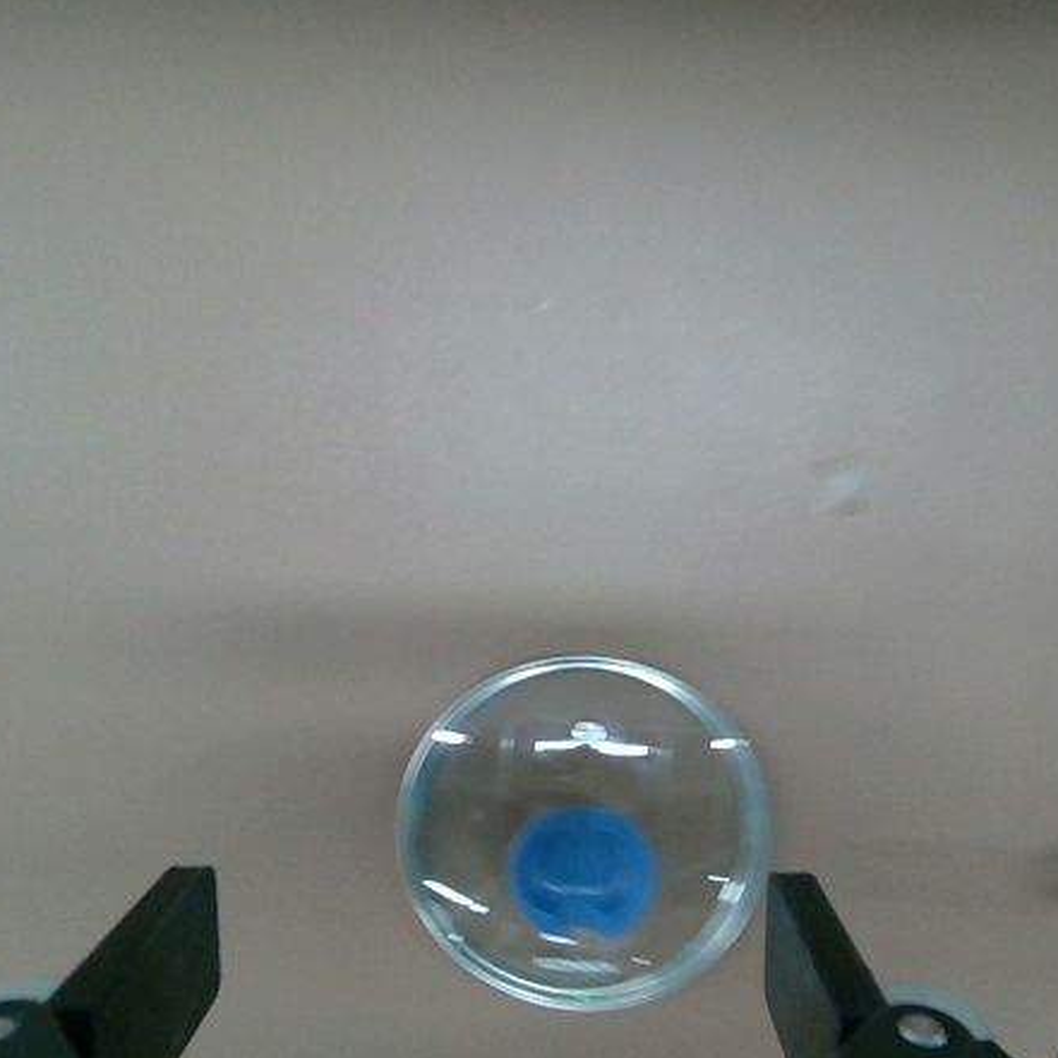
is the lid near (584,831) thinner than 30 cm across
yes
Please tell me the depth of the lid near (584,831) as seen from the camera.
41.6 cm
